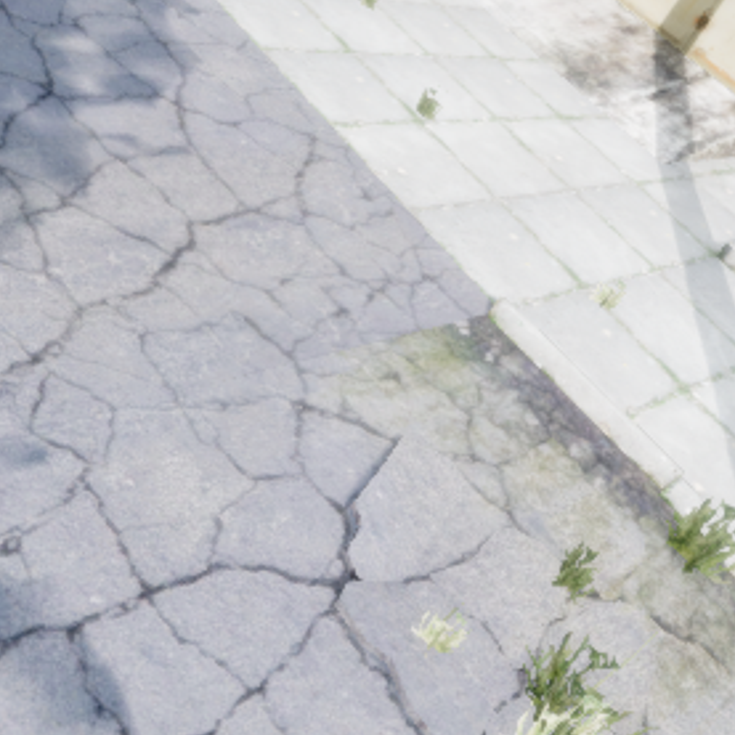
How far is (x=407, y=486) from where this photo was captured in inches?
160

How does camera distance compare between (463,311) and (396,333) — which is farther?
(463,311)

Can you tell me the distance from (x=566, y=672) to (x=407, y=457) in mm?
1238

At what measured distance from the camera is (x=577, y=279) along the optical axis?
6275 mm

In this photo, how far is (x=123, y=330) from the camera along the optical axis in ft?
13.4

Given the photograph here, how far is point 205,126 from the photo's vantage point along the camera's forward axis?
5658mm

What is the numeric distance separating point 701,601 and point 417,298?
231cm

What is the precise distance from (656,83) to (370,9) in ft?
11.2

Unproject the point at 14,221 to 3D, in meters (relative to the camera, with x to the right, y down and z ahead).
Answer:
(-1.82, -0.75, 4.29)

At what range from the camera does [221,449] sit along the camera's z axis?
383cm

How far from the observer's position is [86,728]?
2.77m

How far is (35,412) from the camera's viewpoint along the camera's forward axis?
3546mm

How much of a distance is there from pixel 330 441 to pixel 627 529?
5.38 ft

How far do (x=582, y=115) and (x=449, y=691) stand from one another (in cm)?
670

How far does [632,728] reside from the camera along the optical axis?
3683mm

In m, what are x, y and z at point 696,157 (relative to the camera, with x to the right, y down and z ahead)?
(3.36, -2.15, 9.00)

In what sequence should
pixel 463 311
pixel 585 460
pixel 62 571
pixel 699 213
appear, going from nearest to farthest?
1. pixel 62 571
2. pixel 585 460
3. pixel 463 311
4. pixel 699 213

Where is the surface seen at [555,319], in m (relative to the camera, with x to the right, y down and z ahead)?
(1.25, -0.31, 5.78)

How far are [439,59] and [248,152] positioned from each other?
3.24m

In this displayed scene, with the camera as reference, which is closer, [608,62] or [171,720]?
[171,720]

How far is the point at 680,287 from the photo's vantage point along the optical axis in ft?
22.5

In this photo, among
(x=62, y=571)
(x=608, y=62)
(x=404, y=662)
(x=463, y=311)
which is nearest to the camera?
(x=62, y=571)

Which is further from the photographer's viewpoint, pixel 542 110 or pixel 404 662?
pixel 542 110
